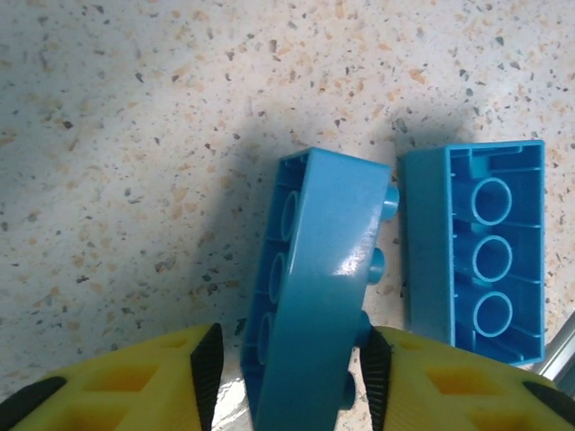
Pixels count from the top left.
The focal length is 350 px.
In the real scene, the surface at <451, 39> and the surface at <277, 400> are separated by 4.7 inches, point to point.
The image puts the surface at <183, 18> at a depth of 3.7 inches.
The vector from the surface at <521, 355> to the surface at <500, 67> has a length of 3.6 inches.
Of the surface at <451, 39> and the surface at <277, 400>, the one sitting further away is the surface at <451, 39>.
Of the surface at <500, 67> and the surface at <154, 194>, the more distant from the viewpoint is the surface at <500, 67>.
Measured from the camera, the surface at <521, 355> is 4.0 inches away.
